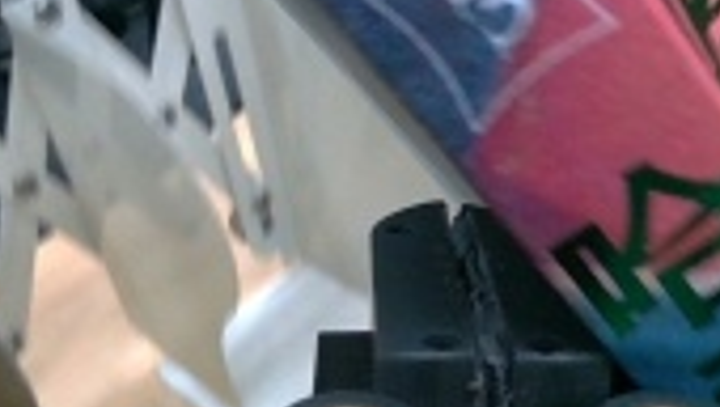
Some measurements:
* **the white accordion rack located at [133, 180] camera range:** 28.6 centimetres
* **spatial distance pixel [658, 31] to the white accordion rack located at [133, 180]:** 21.5 centimetres
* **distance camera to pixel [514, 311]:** 9.3 centimetres
